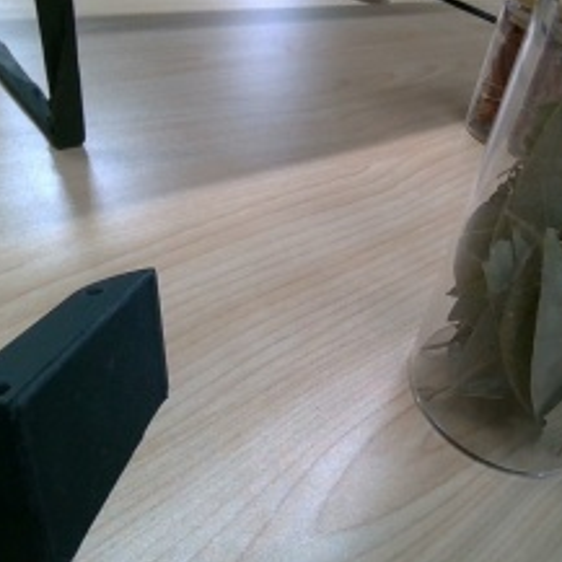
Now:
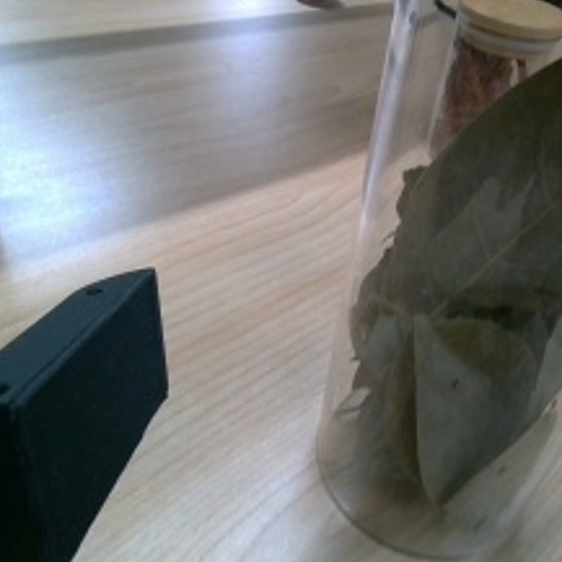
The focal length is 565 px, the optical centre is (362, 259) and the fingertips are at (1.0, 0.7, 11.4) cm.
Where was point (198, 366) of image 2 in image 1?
[293, 302]
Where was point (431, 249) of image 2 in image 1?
[552, 179]
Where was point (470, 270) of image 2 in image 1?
out of view
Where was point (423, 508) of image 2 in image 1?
[513, 430]
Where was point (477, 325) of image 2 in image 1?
out of view
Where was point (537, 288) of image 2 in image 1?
out of view
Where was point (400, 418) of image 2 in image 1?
[517, 328]
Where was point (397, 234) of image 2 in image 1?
[519, 167]
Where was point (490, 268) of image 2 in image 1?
out of view
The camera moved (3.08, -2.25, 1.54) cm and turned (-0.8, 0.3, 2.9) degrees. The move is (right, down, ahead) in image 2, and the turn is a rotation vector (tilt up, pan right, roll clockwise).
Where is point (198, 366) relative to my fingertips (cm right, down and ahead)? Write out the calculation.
Match in image 1: (293, 302)
Lens distortion: small
With the camera's turn undone = (293, 302) rotated by (0.8, -0.3, -2.9) degrees = (292, 298)
Disparity in x = 292 − 198 = 94 px
Pixels from centre = 292 − 362 = -70 px
Depth = (focal length × move right − pixels from centre × move ahead) / disparity = (565 × 3.08 − (-70) × 1.54) / 94 = (1740.2 − (-107.8)) / 94 = 1848 / 94 = 19.7 cm
Right of the camera = (x − centre x) × depth / focal length = (198 − 362) × 19.7 / 565 = -5.7 cm
Down from the camera = (y − centre y) × depth / focal length = (366 − 259) × 19.7 / 565 = 3.7 cm
From the fingertips = (right, down, depth) − fingertips = (-5.7, 3.7, 19.7) − (1.0, 0.7, 11.4) = (-6.7, 3.0, 8.3) cm
Between the fingers? no
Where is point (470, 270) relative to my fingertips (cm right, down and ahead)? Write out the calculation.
Match in image 1: out of view, so can't triangulate
Depth ≈ 10.2 cm
Right of the camera = (x − centre x) × depth / focal length = (470 − 362) × 10.2 / 565 = 1.9 cm
Down from the camera = (y − centre y) × depth / focal length = (270 − 259) × 10.2 / 565 = 0.2 cm
From the fingertips = (right, down, depth) − fingertips = (1.9, 0.2, 10.2) − (1.0, 0.7, 11.4) = (0.9, -0.5, -1.2) cm
Between the fingers? yes
